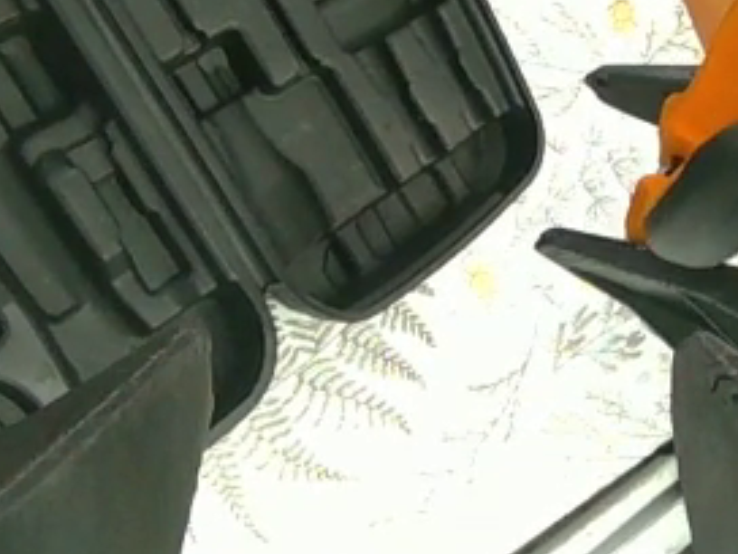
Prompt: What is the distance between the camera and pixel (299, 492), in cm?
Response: ~40.1 cm

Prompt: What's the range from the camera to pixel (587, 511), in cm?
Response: ~47.1 cm

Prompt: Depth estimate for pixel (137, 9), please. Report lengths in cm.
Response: ~36.3 cm

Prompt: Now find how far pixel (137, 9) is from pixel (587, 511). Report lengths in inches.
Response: ~11.2 in

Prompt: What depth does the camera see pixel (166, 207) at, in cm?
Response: ~35.8 cm

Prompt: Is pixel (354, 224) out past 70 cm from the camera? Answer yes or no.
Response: No

